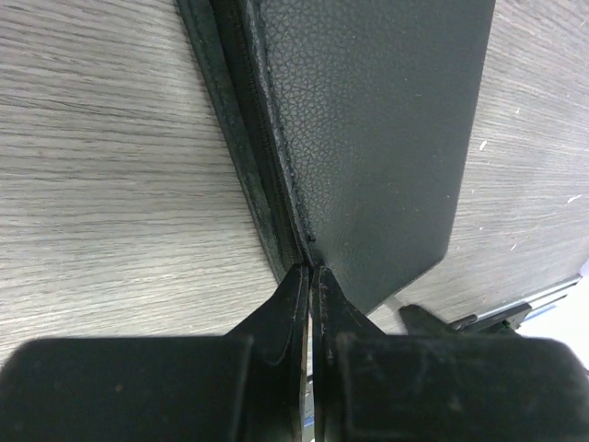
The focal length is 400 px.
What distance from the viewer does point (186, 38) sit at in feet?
0.37

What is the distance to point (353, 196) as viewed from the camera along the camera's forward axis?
174 mm

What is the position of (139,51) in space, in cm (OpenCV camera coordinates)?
(-4.2, -4.6, 10.9)

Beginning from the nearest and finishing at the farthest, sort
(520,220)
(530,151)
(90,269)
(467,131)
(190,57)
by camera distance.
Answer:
1. (190,57)
2. (90,269)
3. (467,131)
4. (530,151)
5. (520,220)

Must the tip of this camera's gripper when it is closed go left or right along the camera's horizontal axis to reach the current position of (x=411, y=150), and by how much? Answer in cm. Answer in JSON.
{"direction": "right", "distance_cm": 5.1}

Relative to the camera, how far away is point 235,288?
0.619ft

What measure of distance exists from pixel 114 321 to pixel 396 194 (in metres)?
0.14

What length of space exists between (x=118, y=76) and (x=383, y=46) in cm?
9.0

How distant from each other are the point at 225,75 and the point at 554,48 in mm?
198

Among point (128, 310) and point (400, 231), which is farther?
point (400, 231)

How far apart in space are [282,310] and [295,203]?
2.55 inches

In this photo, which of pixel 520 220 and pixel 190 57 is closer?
pixel 190 57

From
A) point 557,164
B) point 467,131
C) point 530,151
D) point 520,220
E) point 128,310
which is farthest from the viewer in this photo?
point 520,220

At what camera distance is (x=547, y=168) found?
0.31m

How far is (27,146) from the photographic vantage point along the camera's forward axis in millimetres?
109

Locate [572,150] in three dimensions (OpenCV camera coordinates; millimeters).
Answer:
(230, -58, 314)

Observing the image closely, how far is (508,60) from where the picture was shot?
7.80 inches

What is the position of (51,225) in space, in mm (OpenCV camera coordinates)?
(-74, 1, 125)

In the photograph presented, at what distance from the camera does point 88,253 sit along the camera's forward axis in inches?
5.41

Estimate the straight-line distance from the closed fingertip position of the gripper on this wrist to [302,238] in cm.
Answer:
1.8

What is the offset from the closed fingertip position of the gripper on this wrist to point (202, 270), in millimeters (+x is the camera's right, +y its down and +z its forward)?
(-43, 2, 21)

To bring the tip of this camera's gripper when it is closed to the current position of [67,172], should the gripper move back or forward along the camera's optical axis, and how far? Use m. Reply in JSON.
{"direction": "back", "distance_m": 0.031}

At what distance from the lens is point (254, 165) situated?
0.15m

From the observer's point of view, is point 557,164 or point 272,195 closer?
point 272,195

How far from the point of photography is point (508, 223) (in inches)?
13.04

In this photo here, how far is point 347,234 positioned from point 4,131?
0.425ft

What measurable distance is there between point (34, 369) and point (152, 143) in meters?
0.10
